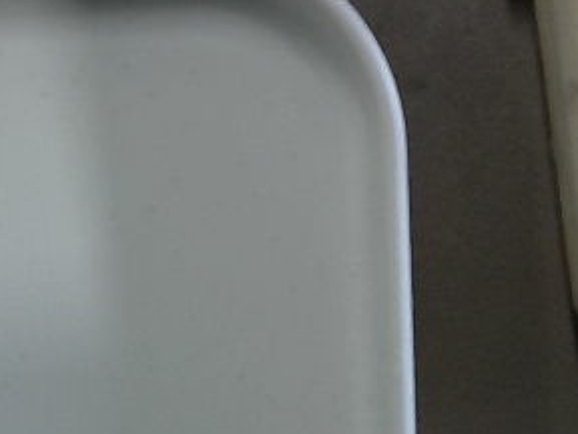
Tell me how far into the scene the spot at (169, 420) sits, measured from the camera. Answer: It's roughly 15.4 cm from the lens.
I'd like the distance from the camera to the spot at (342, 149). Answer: Roughly 14.9 cm from the viewpoint.
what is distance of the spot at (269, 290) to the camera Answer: Estimated at 15.1 cm.
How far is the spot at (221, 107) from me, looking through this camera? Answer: 15.0 cm or so.
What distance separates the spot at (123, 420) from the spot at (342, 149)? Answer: Looks like 5.6 cm.
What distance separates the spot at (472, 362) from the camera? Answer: 15.1 cm.
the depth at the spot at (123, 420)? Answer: That's 15.4 cm.
